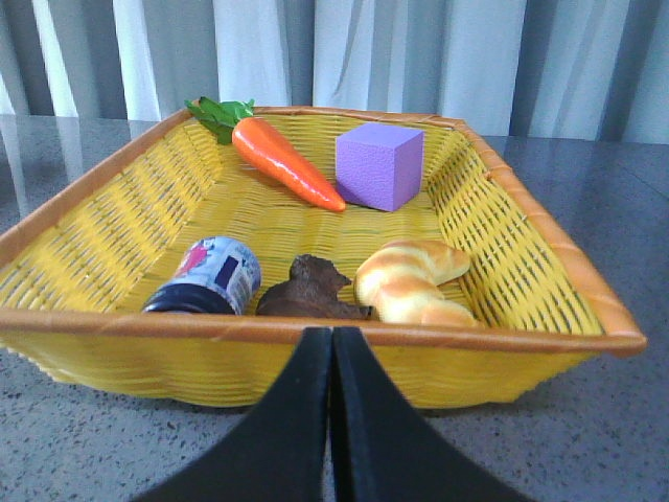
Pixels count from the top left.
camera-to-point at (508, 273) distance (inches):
12.1
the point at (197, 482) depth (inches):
2.4
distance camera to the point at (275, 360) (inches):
8.4
